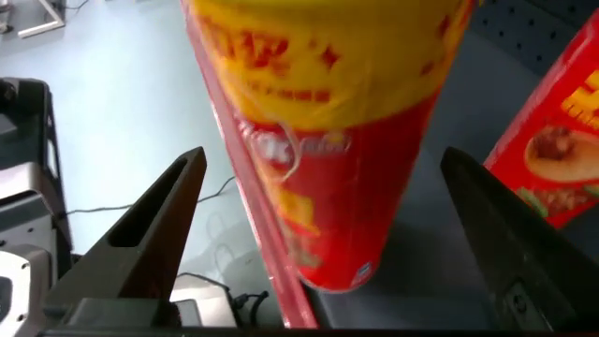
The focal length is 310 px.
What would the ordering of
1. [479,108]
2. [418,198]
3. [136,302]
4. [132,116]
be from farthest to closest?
[132,116] > [479,108] > [418,198] > [136,302]

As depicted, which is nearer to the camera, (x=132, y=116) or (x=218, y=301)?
(x=218, y=301)

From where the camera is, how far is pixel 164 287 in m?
0.087

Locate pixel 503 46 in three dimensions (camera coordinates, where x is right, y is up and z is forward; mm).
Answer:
(216, 132, 324)

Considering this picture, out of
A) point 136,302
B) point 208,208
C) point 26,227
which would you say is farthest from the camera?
point 208,208

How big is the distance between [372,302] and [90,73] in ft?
7.343

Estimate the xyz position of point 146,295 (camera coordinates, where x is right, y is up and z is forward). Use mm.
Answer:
(-38, -31, 76)

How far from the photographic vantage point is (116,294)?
0.065 meters

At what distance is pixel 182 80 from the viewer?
172.0 centimetres

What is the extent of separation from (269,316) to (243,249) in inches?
10.35

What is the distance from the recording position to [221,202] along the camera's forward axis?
1.300 metres

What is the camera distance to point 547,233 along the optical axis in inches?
3.05

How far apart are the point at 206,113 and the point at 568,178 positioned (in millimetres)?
1563

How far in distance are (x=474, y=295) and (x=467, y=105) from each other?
177mm

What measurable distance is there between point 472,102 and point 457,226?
0.137 m

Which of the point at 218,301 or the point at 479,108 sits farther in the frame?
the point at 218,301

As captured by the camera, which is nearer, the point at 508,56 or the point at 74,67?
the point at 508,56

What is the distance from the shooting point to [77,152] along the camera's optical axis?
5.094 ft

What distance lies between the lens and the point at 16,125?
443 mm

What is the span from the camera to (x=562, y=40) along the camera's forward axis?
27.4cm

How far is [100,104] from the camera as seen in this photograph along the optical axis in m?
1.714

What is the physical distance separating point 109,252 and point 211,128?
4.927 feet

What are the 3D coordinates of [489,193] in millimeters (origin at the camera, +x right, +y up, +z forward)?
(57, -7, 91)
